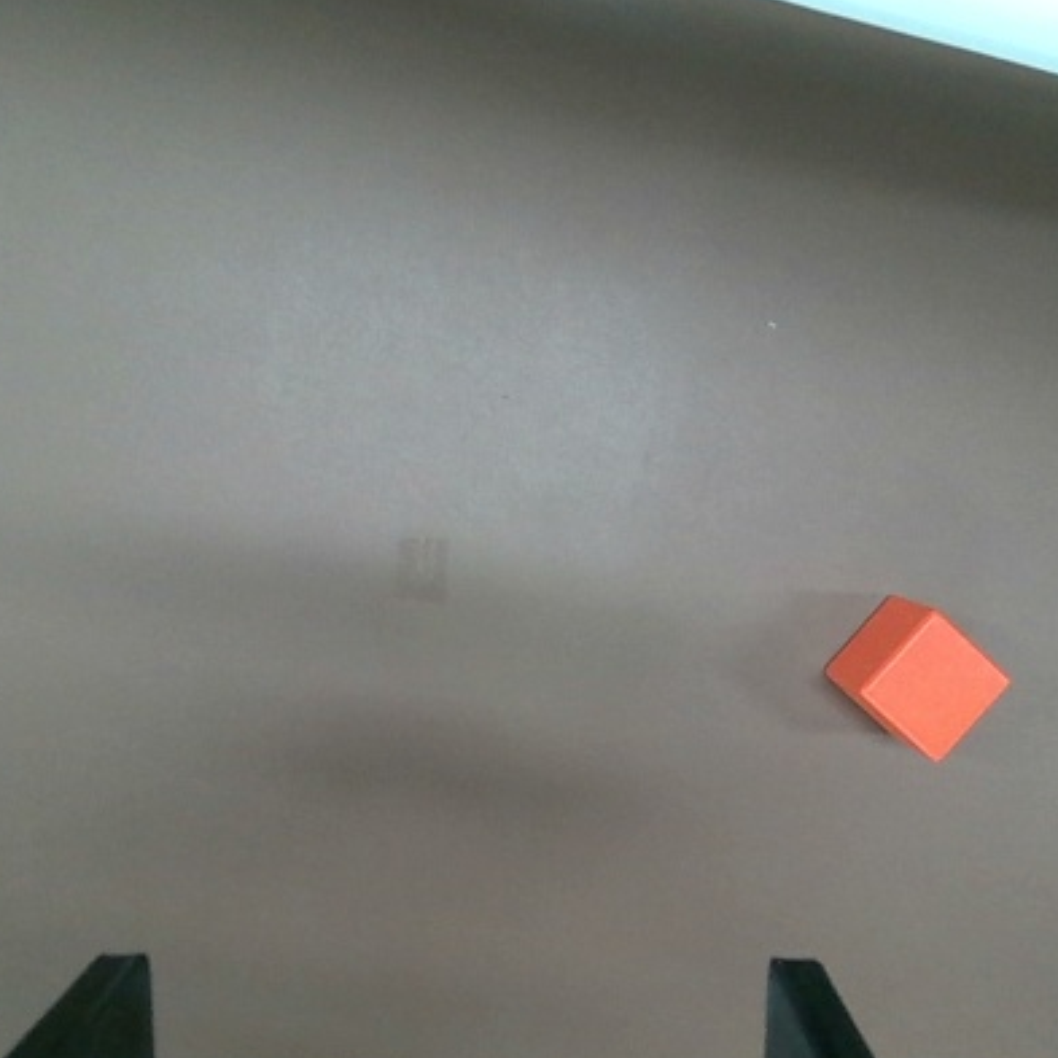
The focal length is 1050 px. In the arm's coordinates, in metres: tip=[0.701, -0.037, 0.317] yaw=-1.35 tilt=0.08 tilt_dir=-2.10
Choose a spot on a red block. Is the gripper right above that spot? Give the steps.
Red block: pixel (911, 668)
Going straight down, the gripper lands at: (466, 624)
Gap right in the image ≈ 0.193 m
Gap up in the image ≈ -0.018 m
Image right, in the arm's axes = (cos(yaw), sin(yaw)) = (cos(-1.35), sin(-1.35)) = (0.219, -0.976)
Image up, in the arm's axes = (-sin(yaw), cos(yaw)) = (0.976, 0.219)
Move = gap right × image right + gap up × image up = 0.193 × (0.219, -0.976) + (-0.018) × (0.976, 0.219) = (0.025, -0.192) m
New position = tip + move = (0.701, -0.037) + (0.025, -0.192) = (0.726, -0.229) m
Length of the move = √(0.025² + (-0.192)²) = 0.194 m
Lined up (within 0.02 m)? 0.194 ≥ 0.02, so no
